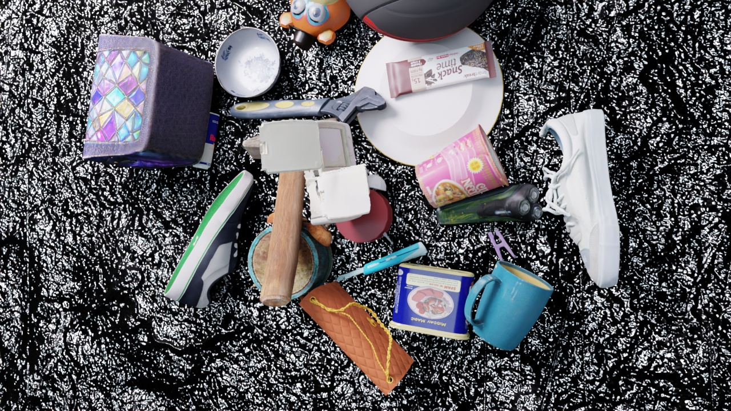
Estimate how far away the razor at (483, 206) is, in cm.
75.0
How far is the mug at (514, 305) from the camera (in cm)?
72.1
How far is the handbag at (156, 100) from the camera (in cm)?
85.9
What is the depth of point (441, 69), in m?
0.77
